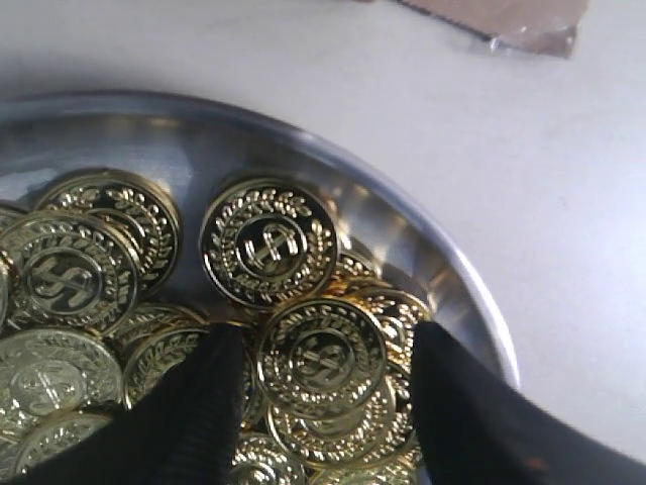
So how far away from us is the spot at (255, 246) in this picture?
0.124 meters
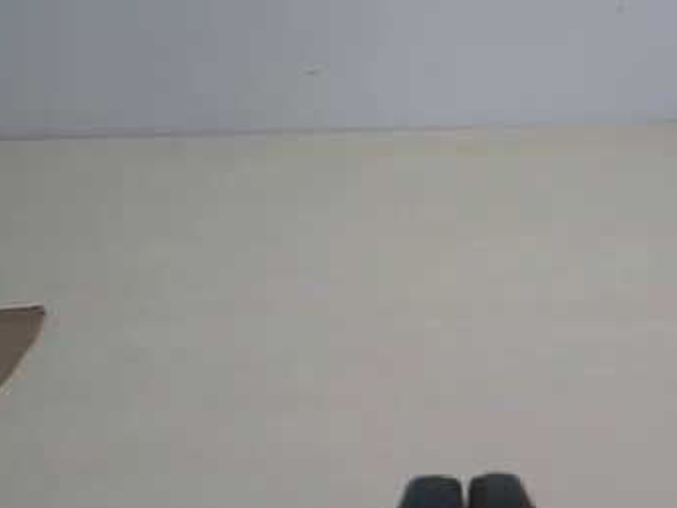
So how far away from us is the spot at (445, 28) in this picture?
0.653 meters
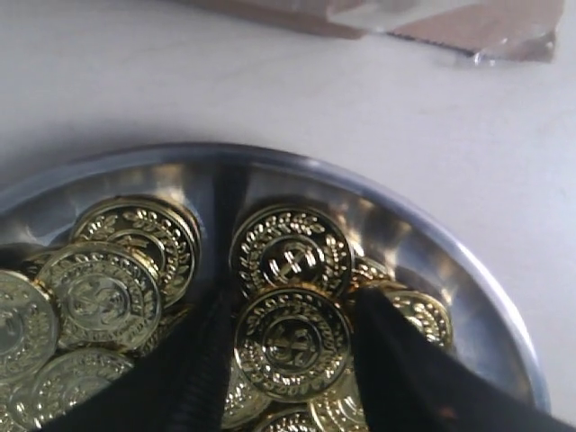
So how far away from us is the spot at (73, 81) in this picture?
0.117 meters
